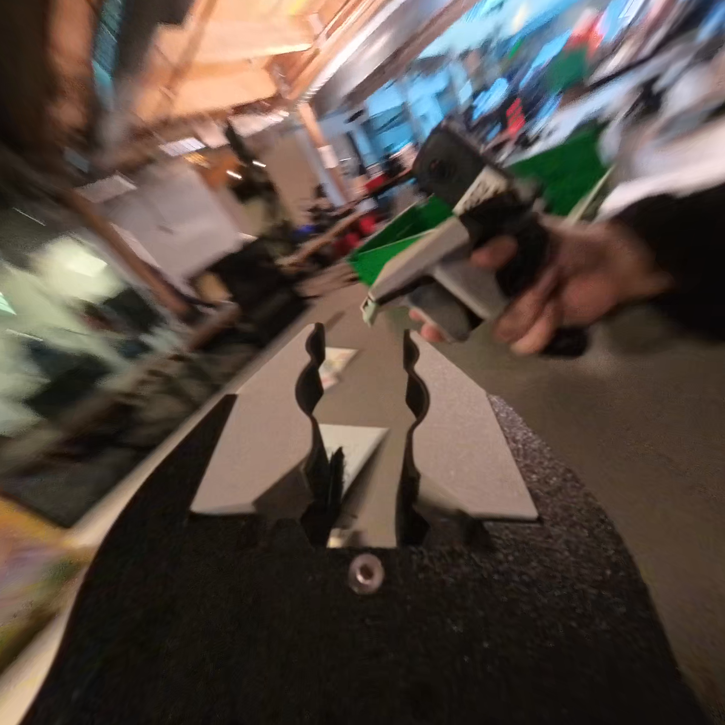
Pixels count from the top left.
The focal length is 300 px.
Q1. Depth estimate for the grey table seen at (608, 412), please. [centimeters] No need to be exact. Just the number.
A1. 19

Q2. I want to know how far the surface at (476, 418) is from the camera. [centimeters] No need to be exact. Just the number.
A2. 9

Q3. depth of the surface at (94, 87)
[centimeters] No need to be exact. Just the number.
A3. 280

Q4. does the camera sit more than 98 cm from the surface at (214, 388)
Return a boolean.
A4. True

